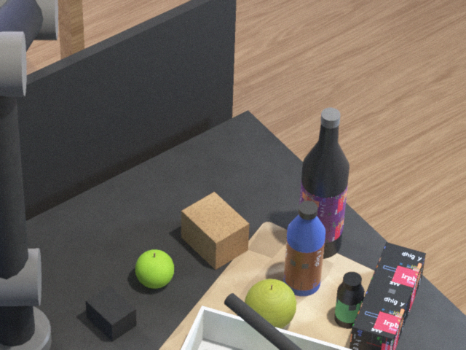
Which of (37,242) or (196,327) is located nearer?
(196,327)

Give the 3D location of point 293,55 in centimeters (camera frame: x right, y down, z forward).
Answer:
(15.9, -31.3, 438.4)

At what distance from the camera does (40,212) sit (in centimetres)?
297.1

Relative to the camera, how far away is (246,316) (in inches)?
100.12

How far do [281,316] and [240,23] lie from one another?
1.911 m

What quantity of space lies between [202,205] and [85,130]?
26.4 centimetres

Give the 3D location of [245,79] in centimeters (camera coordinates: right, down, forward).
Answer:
(3.1, -24.4, 431.3)

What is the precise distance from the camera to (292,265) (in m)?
2.716

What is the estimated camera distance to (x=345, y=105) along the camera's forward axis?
4.256m

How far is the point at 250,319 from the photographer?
2539 millimetres

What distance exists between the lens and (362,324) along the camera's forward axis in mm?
2637

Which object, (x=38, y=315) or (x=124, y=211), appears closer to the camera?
(x=38, y=315)

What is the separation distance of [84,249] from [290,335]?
1.374 ft

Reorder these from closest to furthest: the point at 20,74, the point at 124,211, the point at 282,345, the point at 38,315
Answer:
the point at 20,74 → the point at 282,345 → the point at 38,315 → the point at 124,211

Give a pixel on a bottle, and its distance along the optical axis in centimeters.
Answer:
(304, 251), 267.9 centimeters

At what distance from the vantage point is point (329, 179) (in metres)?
2.682

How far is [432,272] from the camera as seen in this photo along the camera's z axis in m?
3.875

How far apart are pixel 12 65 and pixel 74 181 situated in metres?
0.727
